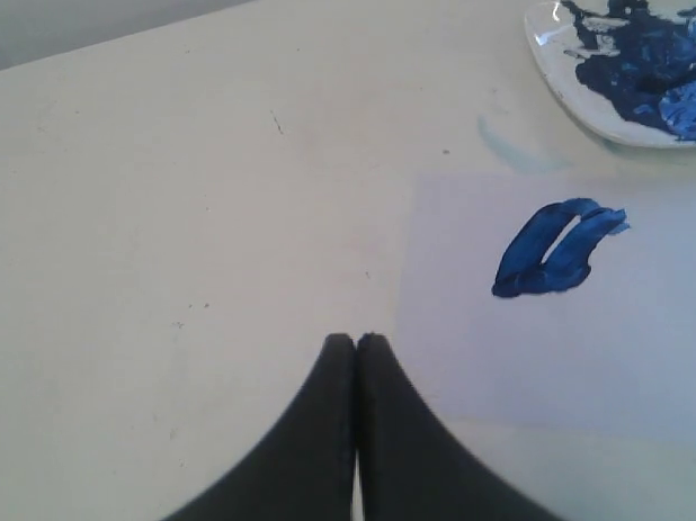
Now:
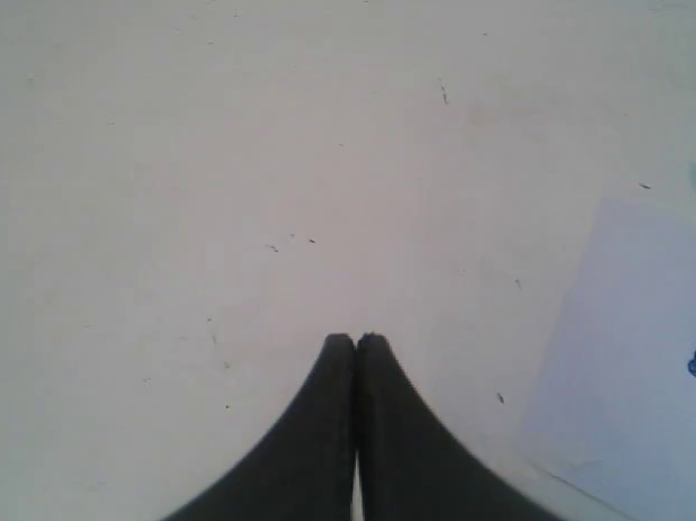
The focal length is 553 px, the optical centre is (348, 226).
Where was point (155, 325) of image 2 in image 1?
[109, 424]
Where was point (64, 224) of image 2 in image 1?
[6, 372]
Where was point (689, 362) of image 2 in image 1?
[492, 287]
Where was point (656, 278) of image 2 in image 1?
[463, 231]
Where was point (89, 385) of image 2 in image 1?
[78, 489]
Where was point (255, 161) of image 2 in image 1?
[140, 252]
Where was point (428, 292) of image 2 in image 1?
[305, 310]
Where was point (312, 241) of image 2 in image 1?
[206, 305]
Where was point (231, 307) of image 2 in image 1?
[161, 386]
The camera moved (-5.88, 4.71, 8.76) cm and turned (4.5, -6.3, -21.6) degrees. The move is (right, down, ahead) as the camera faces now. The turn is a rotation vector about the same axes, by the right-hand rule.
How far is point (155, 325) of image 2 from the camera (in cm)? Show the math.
Match in image 1: (109, 424)
Lens distortion: small
With the camera's turn undone = (109, 424) rotated by (-4.5, 6.3, 21.6) degrees = (110, 373)
Parallax in y = 373 - 325 = 48 px
Pixels from centre = 373 - 226 = 147 px
Depth = (focal length · move down - pixels from centre · move ahead) / parallax = (553 · 4.71 - 147 · 8.76) / 48 = (2604.63 - 1287.72) / 48 = 1316.91 / 48 = 27.4 cm
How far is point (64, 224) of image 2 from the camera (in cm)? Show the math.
Match in image 1: (6, 372)
Lens distortion: small
With the camera's turn undone = (6, 372) rotated by (-4.5, 6.3, 21.6) degrees = (45, 288)
Parallax in y = 288 - 224 = 64 px
Pixels from centre = 288 - 226 = 62 px
Depth = (focal length · move down - pixels from centre · move ahead) / parallax = (553 · 4.71 - 62 · 8.76) / 64 = (2604.63 - 543.12) / 64 = 2061.51 / 64 = 32.2 cm
